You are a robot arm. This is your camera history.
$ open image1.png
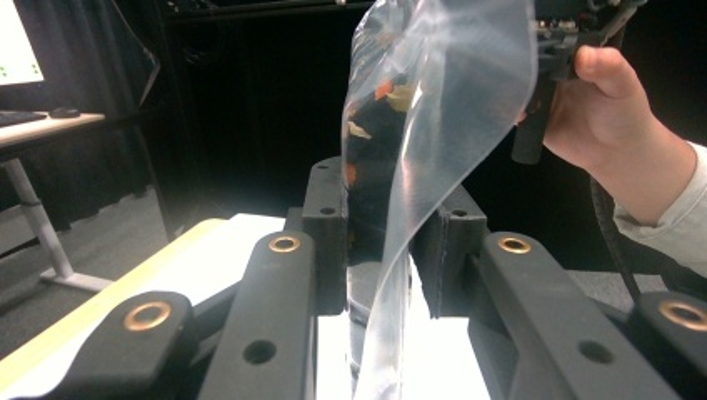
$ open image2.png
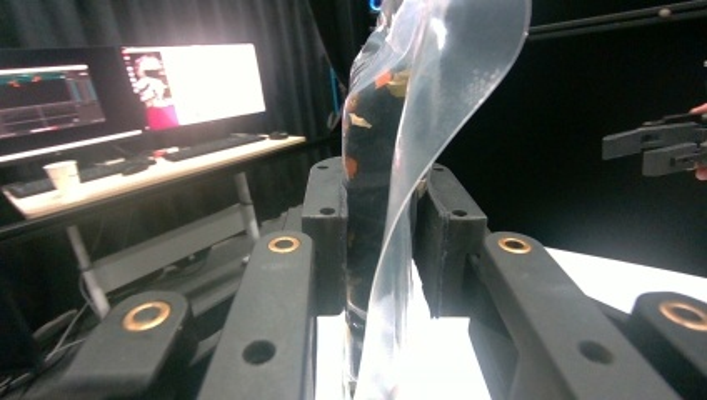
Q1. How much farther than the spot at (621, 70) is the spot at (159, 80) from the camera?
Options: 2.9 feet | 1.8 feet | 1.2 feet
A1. 1.8 feet

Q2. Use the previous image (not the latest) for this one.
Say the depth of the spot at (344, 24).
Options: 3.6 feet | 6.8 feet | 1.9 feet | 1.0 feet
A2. 3.6 feet

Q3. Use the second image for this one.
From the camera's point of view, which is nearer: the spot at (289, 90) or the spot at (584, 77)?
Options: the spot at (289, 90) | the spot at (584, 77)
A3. the spot at (584, 77)

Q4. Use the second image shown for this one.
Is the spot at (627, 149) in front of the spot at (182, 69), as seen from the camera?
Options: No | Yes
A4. Yes

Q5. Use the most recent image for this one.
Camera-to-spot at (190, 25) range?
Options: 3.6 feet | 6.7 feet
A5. 6.7 feet

